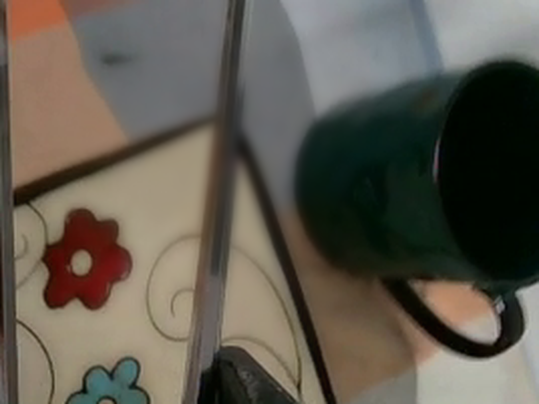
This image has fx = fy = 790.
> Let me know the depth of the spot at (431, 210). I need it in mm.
302 millimeters.
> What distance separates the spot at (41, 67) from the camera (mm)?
291 millimeters.
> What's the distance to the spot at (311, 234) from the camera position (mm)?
362 millimeters.
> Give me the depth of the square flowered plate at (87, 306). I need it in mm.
291 millimeters.
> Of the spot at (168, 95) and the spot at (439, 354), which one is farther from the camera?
The spot at (439, 354).
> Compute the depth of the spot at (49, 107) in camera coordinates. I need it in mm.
293 millimeters.
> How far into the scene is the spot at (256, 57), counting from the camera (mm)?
352 millimeters.
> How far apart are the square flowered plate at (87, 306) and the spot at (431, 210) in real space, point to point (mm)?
131 millimeters.
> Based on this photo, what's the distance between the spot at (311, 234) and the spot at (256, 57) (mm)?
81 millimeters.
